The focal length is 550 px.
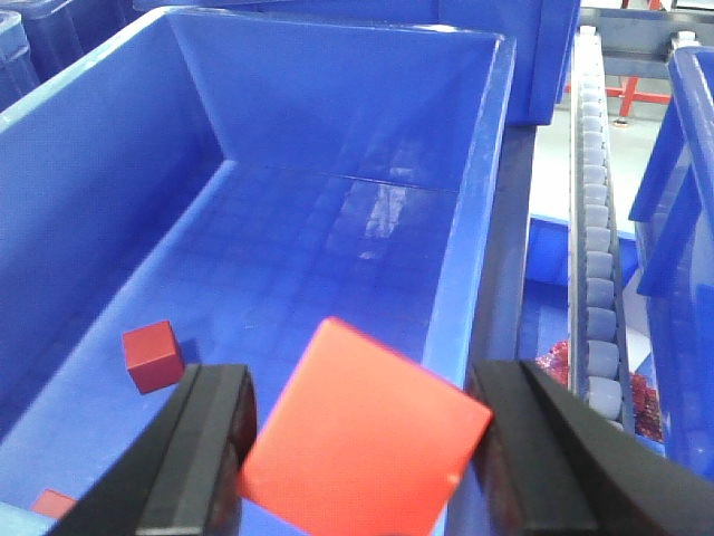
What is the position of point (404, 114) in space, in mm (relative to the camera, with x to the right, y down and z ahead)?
(46, -134, 547)

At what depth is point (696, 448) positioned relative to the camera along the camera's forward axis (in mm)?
334

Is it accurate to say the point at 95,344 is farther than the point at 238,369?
Yes

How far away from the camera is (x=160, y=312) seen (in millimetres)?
481

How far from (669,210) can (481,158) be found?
168 mm

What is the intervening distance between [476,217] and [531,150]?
343mm

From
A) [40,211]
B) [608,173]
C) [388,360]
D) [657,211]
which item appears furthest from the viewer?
[608,173]

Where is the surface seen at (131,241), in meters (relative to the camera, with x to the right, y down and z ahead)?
(-0.216, -0.008, 0.533)

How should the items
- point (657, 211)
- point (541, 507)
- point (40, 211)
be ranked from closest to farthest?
1. point (541, 507)
2. point (40, 211)
3. point (657, 211)

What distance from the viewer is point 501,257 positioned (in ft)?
1.639

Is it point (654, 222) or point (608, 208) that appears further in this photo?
point (608, 208)

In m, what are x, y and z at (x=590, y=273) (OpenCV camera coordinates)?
(0.216, 0.021, 0.518)

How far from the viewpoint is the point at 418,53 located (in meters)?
0.502

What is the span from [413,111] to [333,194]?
0.404 ft

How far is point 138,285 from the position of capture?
503 millimetres

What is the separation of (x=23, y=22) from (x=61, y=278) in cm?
28.2

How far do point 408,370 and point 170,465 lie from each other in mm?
41

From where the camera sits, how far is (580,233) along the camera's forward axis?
560mm

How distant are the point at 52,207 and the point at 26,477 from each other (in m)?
0.197

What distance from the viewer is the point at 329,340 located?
9.6 cm

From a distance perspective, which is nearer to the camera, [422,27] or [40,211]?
[40,211]

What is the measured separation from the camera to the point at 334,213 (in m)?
0.572

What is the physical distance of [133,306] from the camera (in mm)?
485
